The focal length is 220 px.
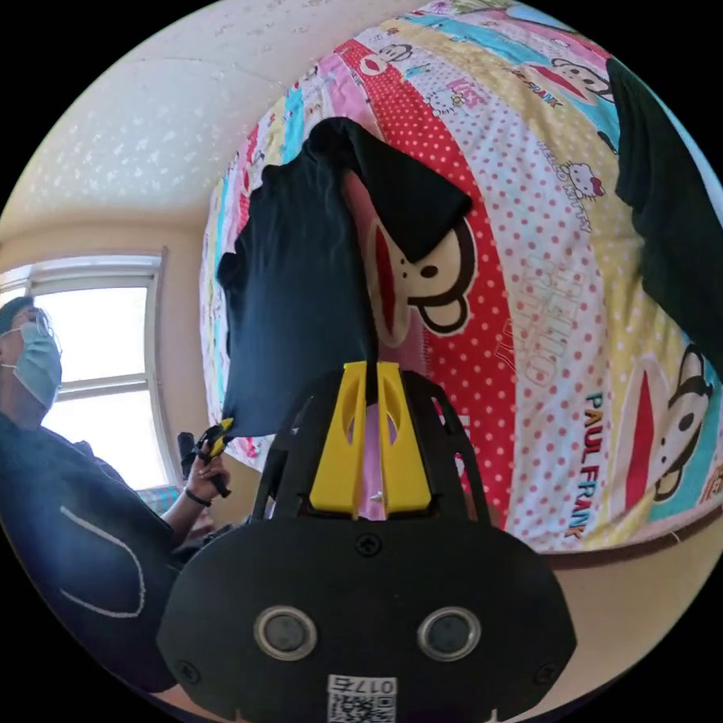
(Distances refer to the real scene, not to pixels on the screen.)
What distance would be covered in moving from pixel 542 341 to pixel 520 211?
0.141 metres

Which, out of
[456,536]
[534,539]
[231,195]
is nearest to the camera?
[456,536]

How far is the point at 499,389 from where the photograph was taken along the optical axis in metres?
0.196

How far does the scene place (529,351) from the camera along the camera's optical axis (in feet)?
0.584

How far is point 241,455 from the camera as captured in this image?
651mm

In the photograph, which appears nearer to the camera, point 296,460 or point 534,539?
point 296,460

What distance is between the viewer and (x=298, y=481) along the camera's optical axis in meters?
0.062

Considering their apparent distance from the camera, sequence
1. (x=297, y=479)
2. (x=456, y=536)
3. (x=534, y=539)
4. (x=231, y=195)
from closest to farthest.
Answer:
(x=456, y=536)
(x=297, y=479)
(x=534, y=539)
(x=231, y=195)

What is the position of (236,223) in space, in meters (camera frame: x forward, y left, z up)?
(0.691, 0.485, 0.540)

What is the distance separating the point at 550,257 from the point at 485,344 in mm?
114

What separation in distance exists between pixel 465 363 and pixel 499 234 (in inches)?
5.75

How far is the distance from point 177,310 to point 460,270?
1682 mm

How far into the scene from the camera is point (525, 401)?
177 mm

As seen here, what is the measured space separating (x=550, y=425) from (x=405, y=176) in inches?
13.31

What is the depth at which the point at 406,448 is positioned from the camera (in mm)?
72

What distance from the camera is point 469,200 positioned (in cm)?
19.5

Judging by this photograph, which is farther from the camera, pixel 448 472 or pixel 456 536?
pixel 448 472

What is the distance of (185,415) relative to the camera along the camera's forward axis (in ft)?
3.744

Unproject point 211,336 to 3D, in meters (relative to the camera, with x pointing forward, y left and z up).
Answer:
(0.883, 0.690, 0.121)

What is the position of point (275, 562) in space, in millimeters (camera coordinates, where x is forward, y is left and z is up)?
(37, 21, -47)

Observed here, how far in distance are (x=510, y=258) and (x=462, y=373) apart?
133mm

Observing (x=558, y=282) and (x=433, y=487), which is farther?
(x=558, y=282)

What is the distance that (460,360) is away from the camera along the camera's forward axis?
22.5 centimetres
